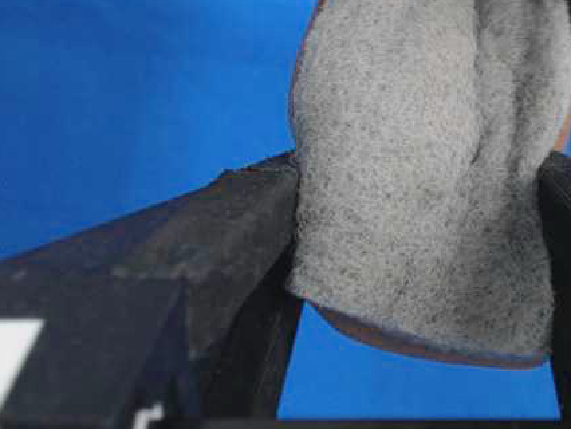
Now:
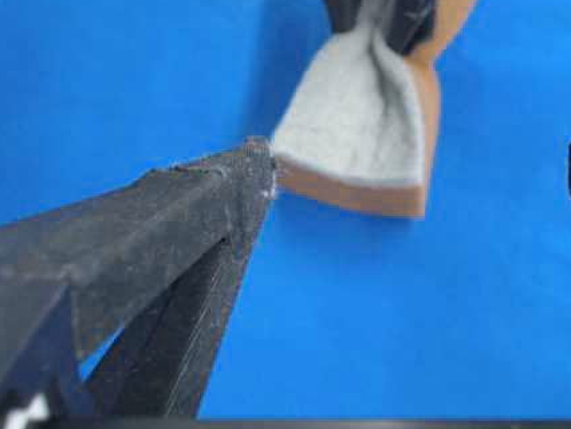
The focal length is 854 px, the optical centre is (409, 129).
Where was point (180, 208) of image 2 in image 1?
on the gripper
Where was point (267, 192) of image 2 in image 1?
moved
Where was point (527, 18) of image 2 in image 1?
hidden
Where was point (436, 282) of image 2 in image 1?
hidden
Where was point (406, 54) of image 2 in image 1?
moved
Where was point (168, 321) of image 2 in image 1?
on the gripper
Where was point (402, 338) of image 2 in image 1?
out of view
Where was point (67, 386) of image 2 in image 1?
on the gripper
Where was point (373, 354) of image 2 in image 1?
out of view
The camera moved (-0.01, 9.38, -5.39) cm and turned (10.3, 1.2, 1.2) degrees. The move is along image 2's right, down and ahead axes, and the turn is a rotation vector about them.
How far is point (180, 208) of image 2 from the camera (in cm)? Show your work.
Same point in image 1: it moves with the camera, so can't triangulate
Estimated depth ≈ 12.1 cm
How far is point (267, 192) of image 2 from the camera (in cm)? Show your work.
Same point in image 1: it moved, so can't triangulate
Estimated depth ≈ 16.5 cm
